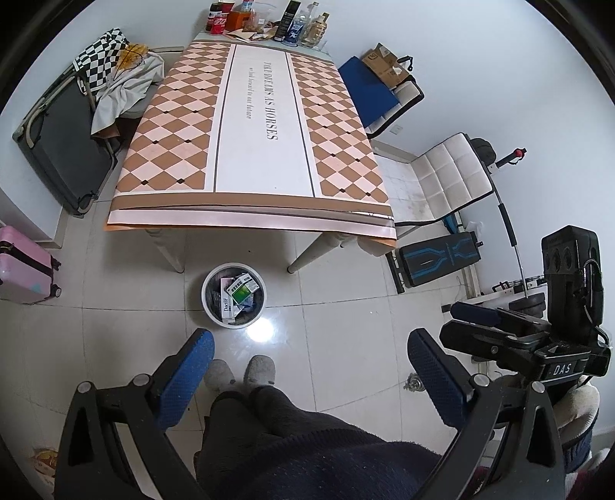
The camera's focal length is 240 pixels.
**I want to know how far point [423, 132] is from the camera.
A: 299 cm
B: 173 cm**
B

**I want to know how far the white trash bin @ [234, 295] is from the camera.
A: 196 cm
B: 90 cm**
B

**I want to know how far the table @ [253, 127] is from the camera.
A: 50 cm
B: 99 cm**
A

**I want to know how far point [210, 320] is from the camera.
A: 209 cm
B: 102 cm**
B

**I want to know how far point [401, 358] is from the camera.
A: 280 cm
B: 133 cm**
B

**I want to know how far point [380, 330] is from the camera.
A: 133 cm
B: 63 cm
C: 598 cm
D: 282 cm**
A

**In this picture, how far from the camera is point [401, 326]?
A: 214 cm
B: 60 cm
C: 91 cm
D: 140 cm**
D

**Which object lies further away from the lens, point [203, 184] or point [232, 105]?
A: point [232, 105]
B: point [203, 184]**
A

